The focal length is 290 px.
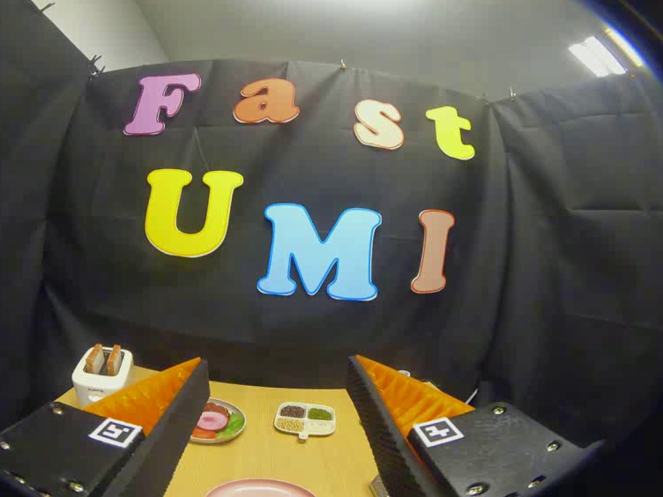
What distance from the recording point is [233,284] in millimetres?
821

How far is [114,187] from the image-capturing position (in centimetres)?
72.6

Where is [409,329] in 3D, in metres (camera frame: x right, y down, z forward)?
(0.280, 0.317, 0.950)

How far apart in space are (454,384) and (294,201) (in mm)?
1024

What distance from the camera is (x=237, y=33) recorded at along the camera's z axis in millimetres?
1117

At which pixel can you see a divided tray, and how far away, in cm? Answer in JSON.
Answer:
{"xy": [304, 419], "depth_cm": 63.1}

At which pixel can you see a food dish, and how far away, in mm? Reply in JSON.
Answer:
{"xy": [219, 423], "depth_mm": 516}

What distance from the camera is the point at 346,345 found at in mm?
901

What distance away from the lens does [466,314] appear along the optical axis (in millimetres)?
983

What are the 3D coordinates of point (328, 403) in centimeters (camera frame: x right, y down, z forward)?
(1.1, 53.6, 76.1)

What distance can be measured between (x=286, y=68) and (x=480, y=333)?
1351 millimetres

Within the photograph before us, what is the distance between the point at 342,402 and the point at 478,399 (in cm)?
61.3

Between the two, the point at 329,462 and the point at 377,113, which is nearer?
the point at 329,462

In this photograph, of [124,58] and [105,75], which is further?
[124,58]

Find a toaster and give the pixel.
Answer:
(101, 372)

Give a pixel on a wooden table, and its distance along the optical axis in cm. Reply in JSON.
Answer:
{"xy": [277, 457], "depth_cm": 45.8}

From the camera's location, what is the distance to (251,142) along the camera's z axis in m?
0.83

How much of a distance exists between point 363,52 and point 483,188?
105.6cm

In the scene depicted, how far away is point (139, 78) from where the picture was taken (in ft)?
2.39

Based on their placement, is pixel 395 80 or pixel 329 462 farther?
pixel 395 80

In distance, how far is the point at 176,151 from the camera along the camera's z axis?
0.78 metres
